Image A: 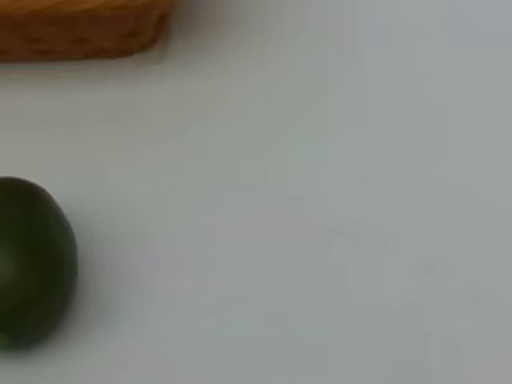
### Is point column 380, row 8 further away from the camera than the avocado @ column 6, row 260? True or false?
True

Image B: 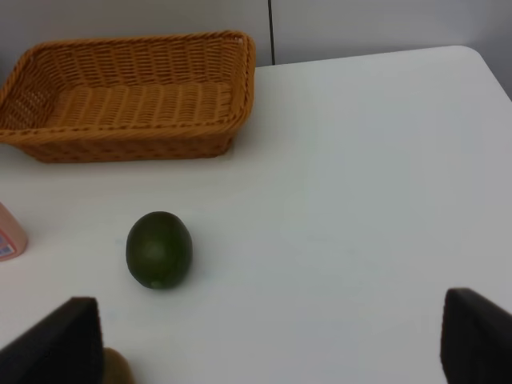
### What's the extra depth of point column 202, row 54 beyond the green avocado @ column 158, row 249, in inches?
8.4

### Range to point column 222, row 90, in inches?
25.0

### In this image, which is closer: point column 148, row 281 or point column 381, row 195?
point column 148, row 281

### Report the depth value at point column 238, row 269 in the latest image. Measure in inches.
17.5

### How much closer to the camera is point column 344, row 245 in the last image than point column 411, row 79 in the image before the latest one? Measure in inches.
2.8

